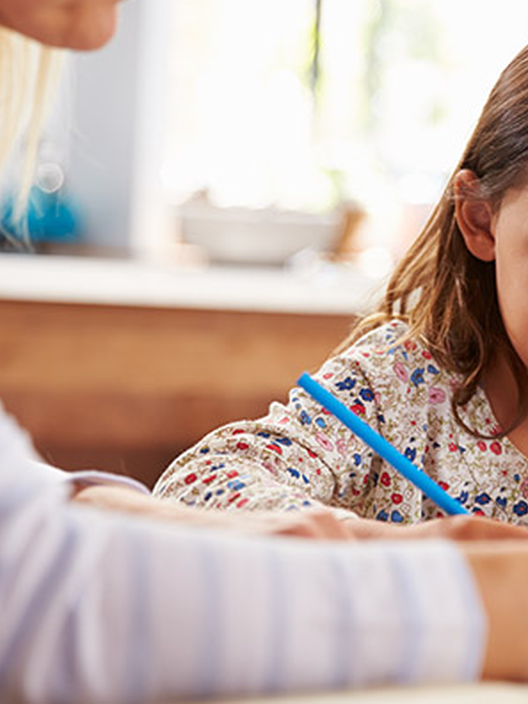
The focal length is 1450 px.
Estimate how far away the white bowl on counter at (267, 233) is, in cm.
301.4
